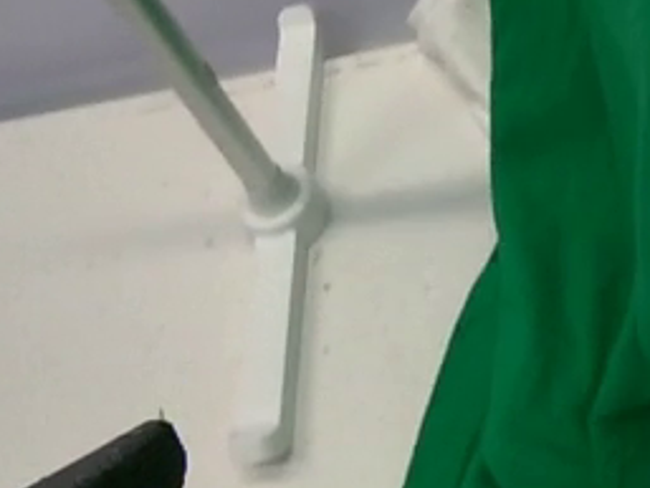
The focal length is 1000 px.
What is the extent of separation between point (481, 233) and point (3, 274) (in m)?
0.38

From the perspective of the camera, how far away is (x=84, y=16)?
845 millimetres

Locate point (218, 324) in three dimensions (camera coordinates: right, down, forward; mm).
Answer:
(-67, 53, 666)

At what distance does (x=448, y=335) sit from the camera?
58.2 centimetres

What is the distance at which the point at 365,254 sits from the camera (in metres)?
0.65

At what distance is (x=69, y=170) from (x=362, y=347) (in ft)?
1.10

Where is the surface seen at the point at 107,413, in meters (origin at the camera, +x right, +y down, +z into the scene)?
(-0.137, 0.110, 0.664)

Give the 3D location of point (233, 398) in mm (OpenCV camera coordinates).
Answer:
(-54, 95, 625)

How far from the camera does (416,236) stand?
2.089 ft

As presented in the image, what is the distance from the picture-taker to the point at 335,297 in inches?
25.10

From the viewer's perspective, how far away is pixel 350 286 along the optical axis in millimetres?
636

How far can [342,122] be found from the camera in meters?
0.73

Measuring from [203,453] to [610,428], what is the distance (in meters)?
0.29

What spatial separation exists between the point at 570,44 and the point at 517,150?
0.228 feet

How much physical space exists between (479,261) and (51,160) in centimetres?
40.2

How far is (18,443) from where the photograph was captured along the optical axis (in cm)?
68.3

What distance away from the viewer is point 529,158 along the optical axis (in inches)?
22.55

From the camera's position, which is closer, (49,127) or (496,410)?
(496,410)

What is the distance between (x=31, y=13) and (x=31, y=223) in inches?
6.88
